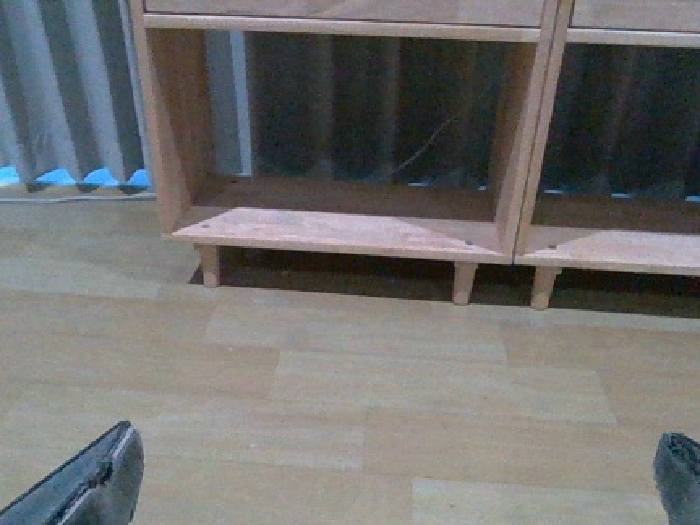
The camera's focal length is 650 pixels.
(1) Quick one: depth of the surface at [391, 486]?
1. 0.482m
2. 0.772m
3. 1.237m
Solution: 2. 0.772m
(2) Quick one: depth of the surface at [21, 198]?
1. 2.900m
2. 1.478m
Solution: 2. 1.478m
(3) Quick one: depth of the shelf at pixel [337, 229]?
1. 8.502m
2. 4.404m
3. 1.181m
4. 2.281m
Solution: 3. 1.181m
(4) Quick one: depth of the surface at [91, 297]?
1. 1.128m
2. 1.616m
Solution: 1. 1.128m
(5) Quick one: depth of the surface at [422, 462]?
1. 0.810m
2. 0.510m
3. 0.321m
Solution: 1. 0.810m
